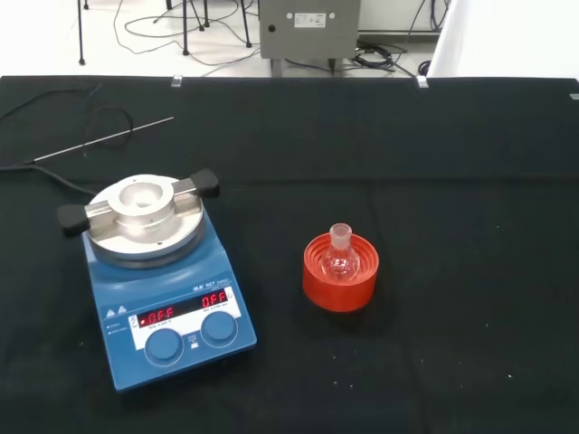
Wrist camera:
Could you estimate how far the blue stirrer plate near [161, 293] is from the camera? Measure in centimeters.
64.2
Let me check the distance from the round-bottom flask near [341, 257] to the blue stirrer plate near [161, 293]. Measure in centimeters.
22.0
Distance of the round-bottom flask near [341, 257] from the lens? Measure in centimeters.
68.5
